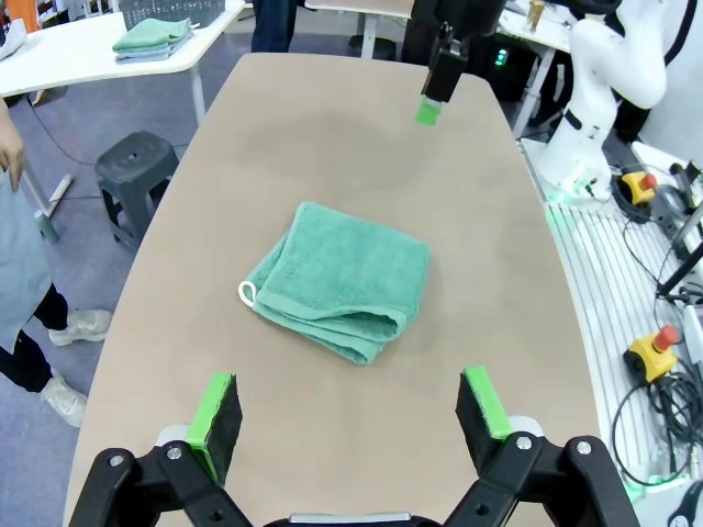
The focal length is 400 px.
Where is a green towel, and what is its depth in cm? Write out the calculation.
Position in the image: (343, 277)
Edge pixels: (276, 246), (415, 316)
Span in pixels = √((415 − 276)² + (316 − 246)²) = 156 px
Real span ≈ 19.4 cm
Distance = focal length × real span / span in pixels = 400 × 19.4 / 156 = 49.7 cm
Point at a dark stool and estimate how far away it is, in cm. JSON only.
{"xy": [133, 172], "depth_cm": 123.1}
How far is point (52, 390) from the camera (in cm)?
103.6
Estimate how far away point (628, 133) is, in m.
2.45
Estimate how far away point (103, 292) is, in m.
1.40
